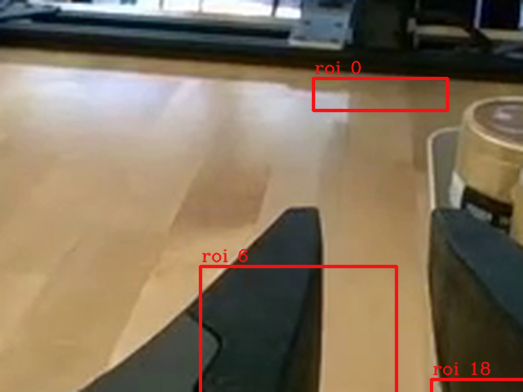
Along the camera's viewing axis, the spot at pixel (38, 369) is thirty-eight centimetres out.
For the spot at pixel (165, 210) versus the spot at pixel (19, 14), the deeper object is the spot at pixel (19, 14).
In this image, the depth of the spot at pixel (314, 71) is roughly seventy-four centimetres.
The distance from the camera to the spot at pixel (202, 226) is fifty centimetres.
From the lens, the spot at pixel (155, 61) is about seventy-six centimetres away.
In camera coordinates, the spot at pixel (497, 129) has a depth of thirty-four centimetres.
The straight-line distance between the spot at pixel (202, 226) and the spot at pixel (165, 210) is three centimetres.
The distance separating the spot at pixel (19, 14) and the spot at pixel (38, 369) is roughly fifty-two centimetres.
